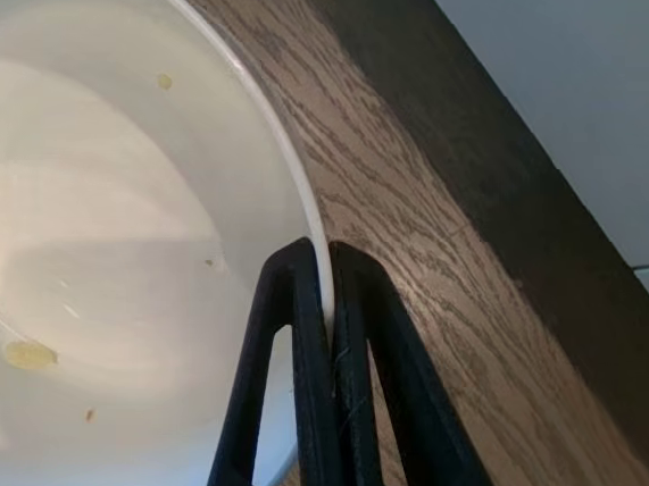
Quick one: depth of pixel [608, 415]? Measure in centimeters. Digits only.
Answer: 68.1
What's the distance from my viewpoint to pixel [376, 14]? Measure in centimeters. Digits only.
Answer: 70.3
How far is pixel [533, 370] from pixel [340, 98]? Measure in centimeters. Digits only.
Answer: 30.5
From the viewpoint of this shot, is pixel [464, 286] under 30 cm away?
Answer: No.
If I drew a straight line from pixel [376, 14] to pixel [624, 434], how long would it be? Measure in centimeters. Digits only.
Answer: 44.8
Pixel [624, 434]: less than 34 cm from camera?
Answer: No.
